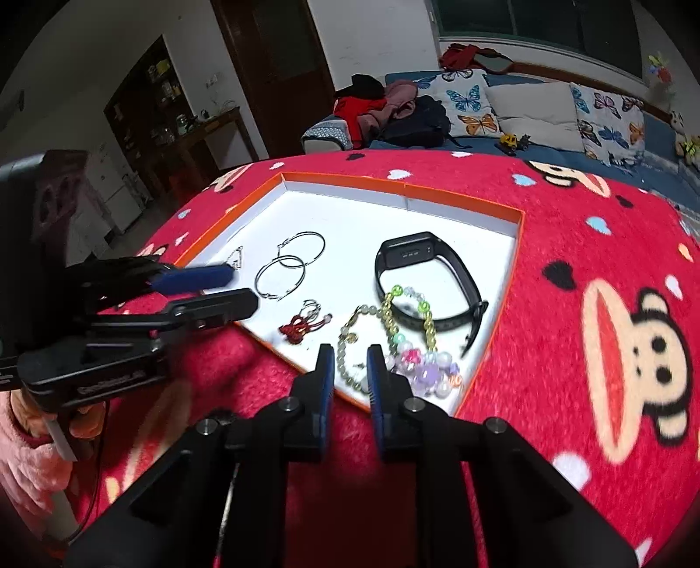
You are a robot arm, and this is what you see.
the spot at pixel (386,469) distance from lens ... 122 mm
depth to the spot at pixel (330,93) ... 1668 mm
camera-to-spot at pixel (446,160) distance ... 330 mm
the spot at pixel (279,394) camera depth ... 165 mm
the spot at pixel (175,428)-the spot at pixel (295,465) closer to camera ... The spot at pixel (295,465)
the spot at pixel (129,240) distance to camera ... 2766 mm
